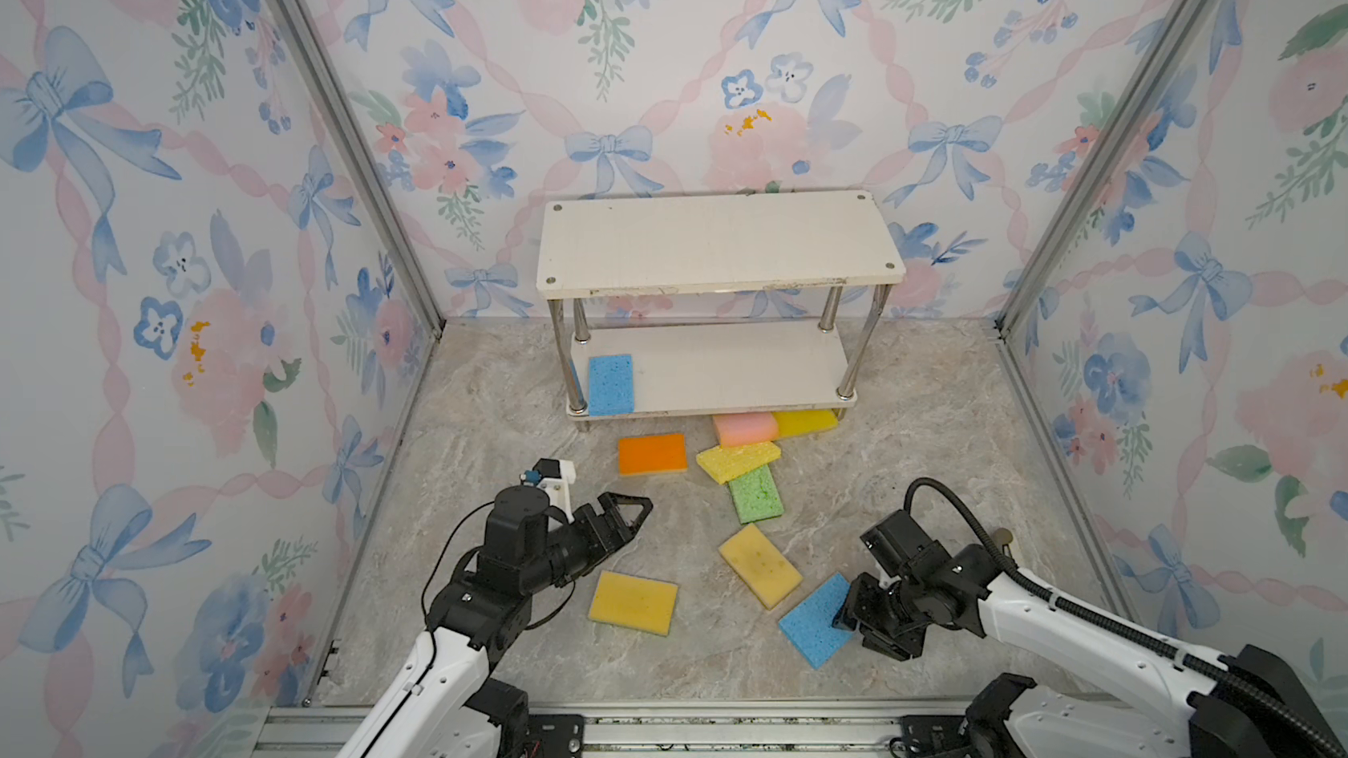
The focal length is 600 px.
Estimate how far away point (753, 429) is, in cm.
101.9
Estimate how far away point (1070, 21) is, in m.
0.84
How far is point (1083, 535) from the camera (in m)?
0.96
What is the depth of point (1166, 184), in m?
0.86
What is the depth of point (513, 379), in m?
1.14
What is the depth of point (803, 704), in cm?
80.3
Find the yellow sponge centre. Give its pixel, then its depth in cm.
(759, 564), 89.3 cm
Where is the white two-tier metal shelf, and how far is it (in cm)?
(769, 238), 85.6 cm
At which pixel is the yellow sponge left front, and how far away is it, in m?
(647, 605), 0.856 m
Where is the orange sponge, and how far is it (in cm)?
(643, 454), 102.9 cm
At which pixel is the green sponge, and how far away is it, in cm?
(755, 495), 96.7 cm
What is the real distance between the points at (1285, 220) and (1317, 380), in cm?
19.1
